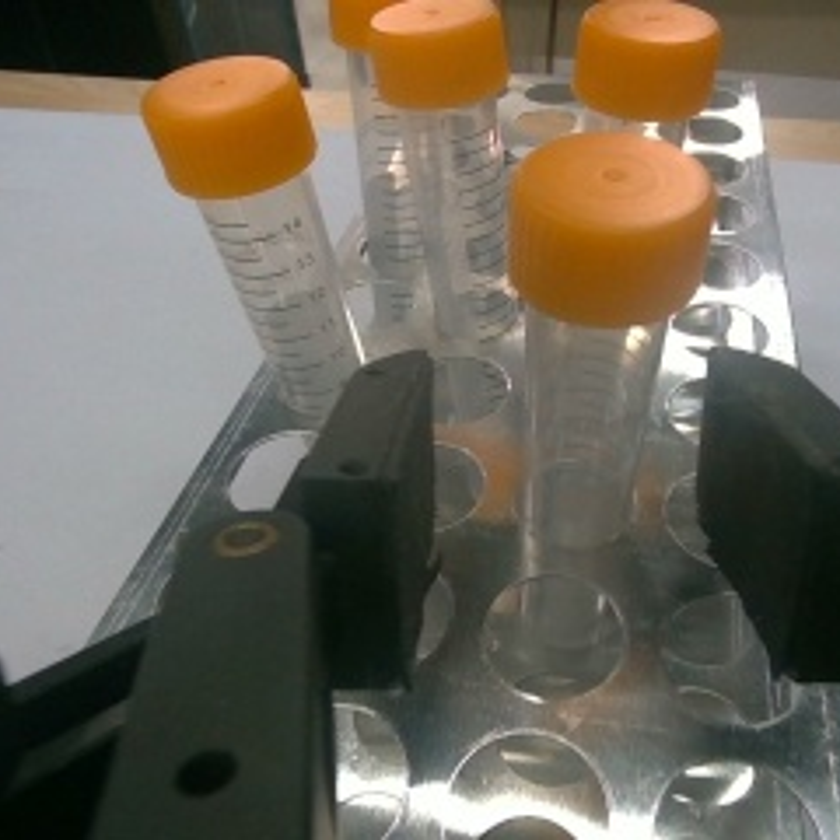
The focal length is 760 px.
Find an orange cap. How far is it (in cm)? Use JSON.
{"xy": [229, 124], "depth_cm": 9.5}
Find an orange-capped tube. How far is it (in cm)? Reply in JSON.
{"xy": [610, 190], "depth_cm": 6.8}
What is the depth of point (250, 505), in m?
0.120
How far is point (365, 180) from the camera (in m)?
0.163
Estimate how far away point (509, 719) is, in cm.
9.5
